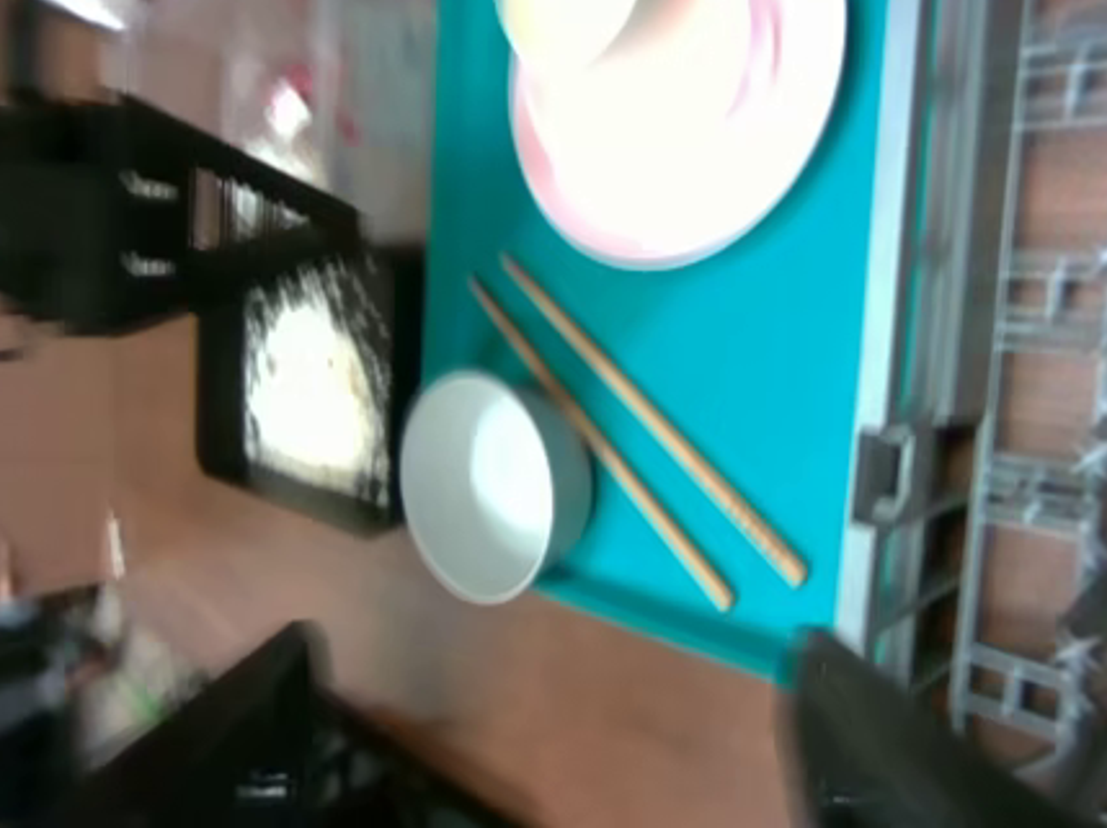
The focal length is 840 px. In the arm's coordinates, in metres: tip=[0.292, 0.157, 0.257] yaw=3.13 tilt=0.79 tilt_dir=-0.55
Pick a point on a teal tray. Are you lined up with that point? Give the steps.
Teal tray: at (728, 334)
Going straight down, the gripper lands at: (1054, 427)
Error right in the picture ≈ -0.134 m
Error up in the picture ≈ 0.030 m
Picture right, in the arm's axes = (cos(yaw), sin(yaw)) = (cos(3.13), sin(3.13)) = (-1.000, 0.012)
Picture up, in the arm's axes = (-sin(yaw), cos(yaw)) = (-0.012, -1.000)
Move = error right × picture right + error up × picture up = -0.134 × (-1.000, 0.012) + 0.030 × (-0.012, -1.000) = (0.134, -0.032) m
Target = tip + move = (0.292, 0.157) + (0.134, -0.032) = (0.426, 0.125) m
Distance to move = √(0.134² + (-0.032)²) = 0.138 m
Lined up (within 0.02 m)? 0.138 ≥ 0.02, so no
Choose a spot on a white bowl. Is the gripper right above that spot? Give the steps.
White bowl: at (494, 457)
Going straight down, the gripper lands at: (1054, 427)
Error right in the picture ≈ -0.287 m
Error up in the picture ≈ -0.044 m
Picture right, in the arm's axes = (cos(yaw), sin(yaw)) = (cos(3.13), sin(3.13)) = (-1.000, 0.012)
Picture up, in the arm's axes = (-sin(yaw), cos(yaw)) = (-0.012, -1.000)
Move = error right × picture right + error up × picture up = -0.287 × (-1.000, 0.012) + (-0.044) × (-0.012, -1.000) = (0.288, 0.041) m
Target = tip + move = (0.292, 0.157) + (0.288, 0.041) = (0.580, 0.198) m
Distance to move = √(0.288² + 0.041²) = 0.291 m
Lined up (within 0.02 m)? 0.291 ≥ 0.02, so no
